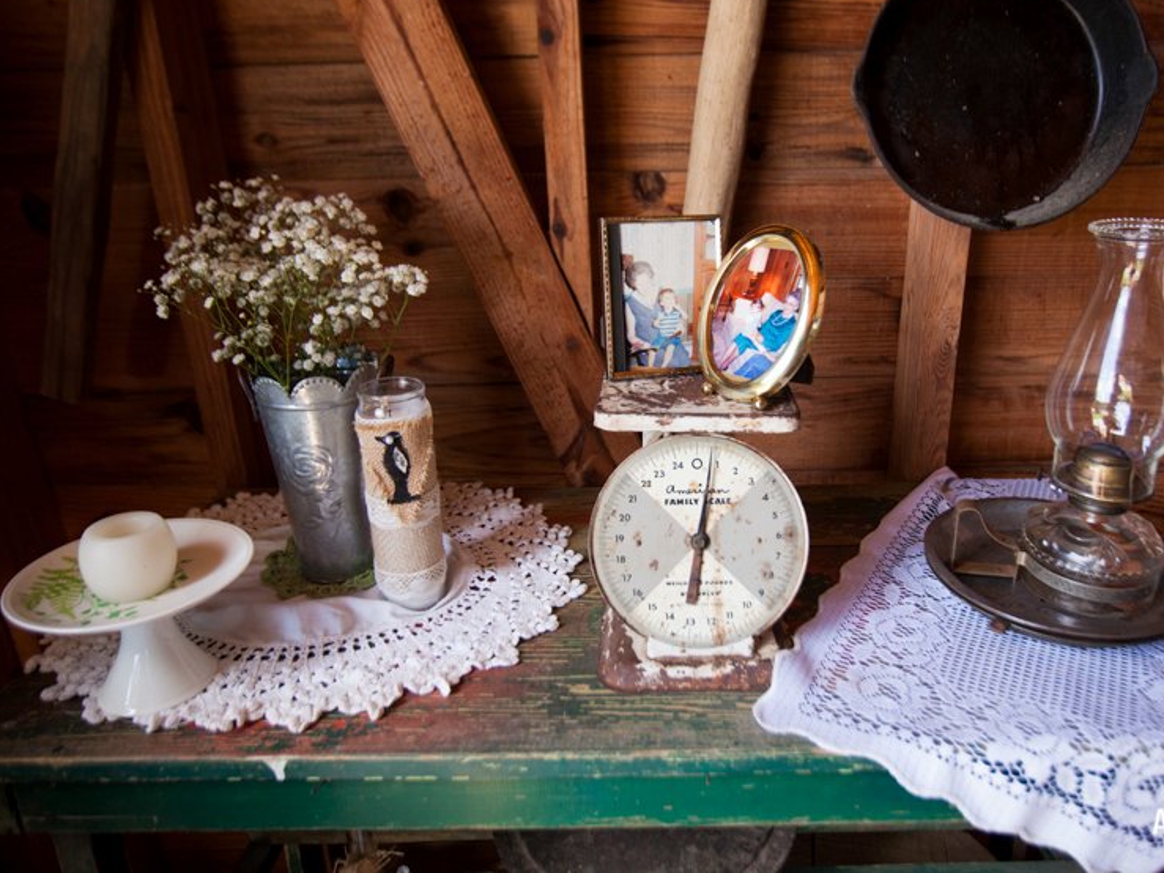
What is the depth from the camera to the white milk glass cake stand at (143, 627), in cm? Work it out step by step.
Edge pixels: (7, 584), (234, 582)
Physical size across the view ≈ 23.2 cm
Size in pixels = √((234 - 7)² + (584 - 582)²) = 227 px
Focal length ≈ 810 px
Distance from the camera = focal length × physical size / size in pixels = 810 × 23.2 / 227 = 82.8 cm
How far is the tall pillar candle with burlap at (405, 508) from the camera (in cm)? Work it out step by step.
Edge pixels: (388, 376), (414, 610)
Physical size across the view ≈ 27.2 cm
Size in pixels = √((414 - 388)² + (610 - 376)²) = 235 px
Distance from the camera = focal length × physical size / size in pixels = 810 × 27.2 / 235 = 93.8 cm
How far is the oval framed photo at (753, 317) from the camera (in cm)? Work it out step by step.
Edge pixels: (792, 228), (730, 399)
Physical size across the view ≈ 20.0 cm
Size in pixels = √((792 - 730)² + (399 - 228)²) = 182 px
Distance from the camera = focal length × physical size / size in pixels = 810 × 20.0 / 182 = 89.0 cm
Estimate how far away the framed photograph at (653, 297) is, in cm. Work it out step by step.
Edge pixels: (660, 217), (660, 374)
Physical size across the view ≈ 18.8 cm
Size in pixels = 374 - 217 = 157 px
Distance from the camera = focal length × physical size / size in pixels = 810 × 18.8 / 157 = 97.0 cm
